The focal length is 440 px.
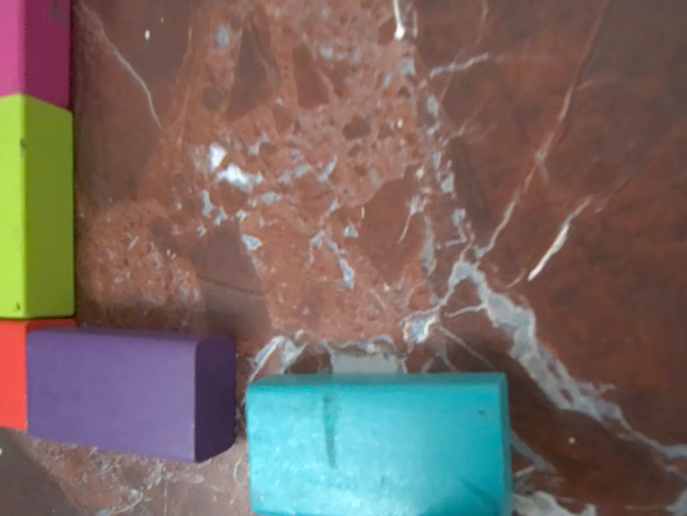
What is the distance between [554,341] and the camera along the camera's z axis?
9.1 centimetres

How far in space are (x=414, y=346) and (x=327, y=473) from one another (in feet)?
0.109

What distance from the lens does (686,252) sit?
8.0cm

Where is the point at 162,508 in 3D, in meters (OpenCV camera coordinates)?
(-0.053, 0.070, 0.138)

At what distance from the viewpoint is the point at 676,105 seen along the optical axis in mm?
83

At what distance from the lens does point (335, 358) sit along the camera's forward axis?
4.51 inches

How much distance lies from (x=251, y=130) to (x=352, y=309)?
54 millimetres

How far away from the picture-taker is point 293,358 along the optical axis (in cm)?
12.0

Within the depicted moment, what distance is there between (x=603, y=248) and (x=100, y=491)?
0.161m

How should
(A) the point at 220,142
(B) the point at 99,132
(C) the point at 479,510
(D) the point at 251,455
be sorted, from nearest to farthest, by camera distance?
(C) the point at 479,510 → (D) the point at 251,455 → (A) the point at 220,142 → (B) the point at 99,132

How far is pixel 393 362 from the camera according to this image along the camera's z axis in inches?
4.24

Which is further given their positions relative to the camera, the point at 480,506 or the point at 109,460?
the point at 109,460

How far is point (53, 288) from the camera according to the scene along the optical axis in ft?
0.495

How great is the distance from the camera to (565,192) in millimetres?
92

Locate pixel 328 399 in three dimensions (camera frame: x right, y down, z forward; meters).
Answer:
(-0.003, 0.029, 0.097)

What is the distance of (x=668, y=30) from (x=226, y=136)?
110 mm

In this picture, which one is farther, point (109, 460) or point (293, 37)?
point (109, 460)

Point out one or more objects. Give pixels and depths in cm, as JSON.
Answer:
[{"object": "teal block", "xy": [379, 452], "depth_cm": 9.1}, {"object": "purple block", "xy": [123, 389], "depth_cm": 12.5}]
